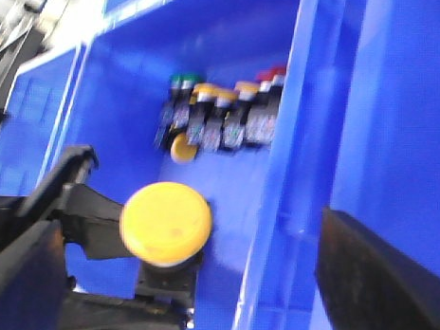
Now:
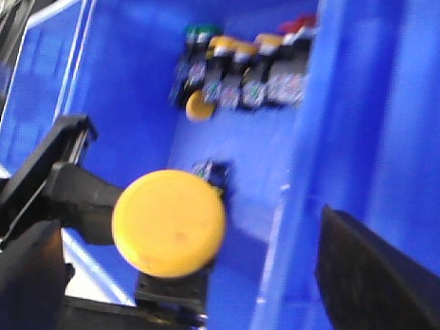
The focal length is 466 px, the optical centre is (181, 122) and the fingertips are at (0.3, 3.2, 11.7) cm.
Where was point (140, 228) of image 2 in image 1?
[145, 224]
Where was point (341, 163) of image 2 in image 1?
[307, 186]
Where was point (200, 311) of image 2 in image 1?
[189, 305]
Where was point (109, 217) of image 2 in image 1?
[113, 226]
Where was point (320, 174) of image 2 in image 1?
[289, 196]
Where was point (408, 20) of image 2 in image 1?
[357, 67]
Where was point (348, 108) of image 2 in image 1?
[311, 141]
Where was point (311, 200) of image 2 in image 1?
[281, 217]
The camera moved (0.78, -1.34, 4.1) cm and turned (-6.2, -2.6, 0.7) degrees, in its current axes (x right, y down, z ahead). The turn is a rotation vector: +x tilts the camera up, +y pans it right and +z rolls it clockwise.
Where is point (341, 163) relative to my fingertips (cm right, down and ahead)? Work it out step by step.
In image 1: (307, 186)
Lens distortion: small
Without the rotation = (307, 186) rotated by (6.2, 2.6, -0.7) degrees = (329, 134)
Disparity in y = 134 − 163 = -29 px
Pixels from centre = 134 − 122 = 12 px
Depth = (focal length × move down − pixels from centre × move ahead) / disparity = (466 × (-1.34) − 12 × 4.1) / (-29) = (-624.44 − 49.2) / (-29) = -673.64 / (-29) = 23.2 cm
Right of the camera = (x − centre x) × depth / focal length = (341 − 181) × 23.2 / 466 = 8.0 cm
Down from the camera = (y − centre y) × depth / focal length = (163 − 122) × 23.2 / 466 = 2.0 cm
Offset = (right, down, depth) − fingertips = (8.0, 2.0, 23.2) − (0.3, 3.2, 11.7) = (7.7, -1.2, 11.5) cm
Between the fingers? no
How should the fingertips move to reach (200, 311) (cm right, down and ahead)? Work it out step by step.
In image 1: (189, 305)
Lens distortion: small
Without the rotation = (189, 305) rotated by (6.2, 2.6, -0.7) degrees = (211, 249)
Disparity in y = 249 − 311 = -62 px
Pixels from centre = 249 − 122 = 127 px
Depth = (focal length × move down − pixels from centre × move ahead) / disparity = (466 × (-1.34) − 127 × 4.1) / (-62) = (-624.44 − 520.7) / (-62) = -1145.14 / (-62) = 18.5 cm
Right of the camera = (x − centre x) × depth / focal length = (200 − 181) × 18.5 / 466 = 0.8 cm
Down from the camera = (y − centre y) × depth / focal length = (311 − 122) × 18.5 / 466 = 7.5 cm
Offset = (right, down, depth) − fingertips = (0.8, 7.5, 18.5) − (0.3, 3.2, 11.7) = (0.5, 4.3, 6.8) cm
Between the fingers? no
